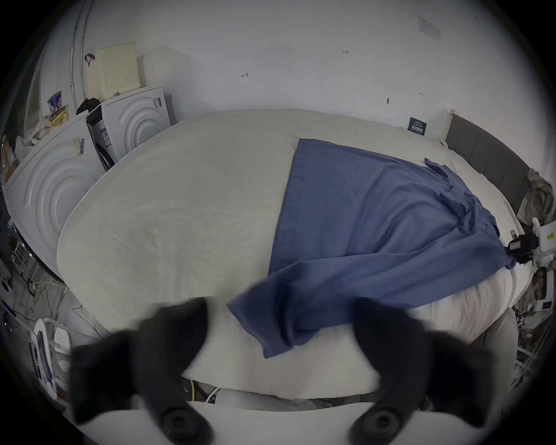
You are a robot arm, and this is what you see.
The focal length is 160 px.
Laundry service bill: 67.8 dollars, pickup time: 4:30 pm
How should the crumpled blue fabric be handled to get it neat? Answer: Grip it gently by its edges, spread it flat and smooth out the wrinkles before folding.
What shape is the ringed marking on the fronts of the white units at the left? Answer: Circular
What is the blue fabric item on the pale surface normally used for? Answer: Wearing as clothing
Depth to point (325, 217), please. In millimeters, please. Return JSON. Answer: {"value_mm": 225}
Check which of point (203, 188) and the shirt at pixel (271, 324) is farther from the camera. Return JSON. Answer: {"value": "point (203, 188)"}
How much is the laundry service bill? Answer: 67.8 dollars
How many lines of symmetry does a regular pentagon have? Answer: A regular pentagon has five lines of symmetry.
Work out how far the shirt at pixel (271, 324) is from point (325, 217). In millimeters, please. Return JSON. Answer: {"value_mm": 156}
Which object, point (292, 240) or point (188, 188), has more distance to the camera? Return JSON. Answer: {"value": "point (188, 188)"}
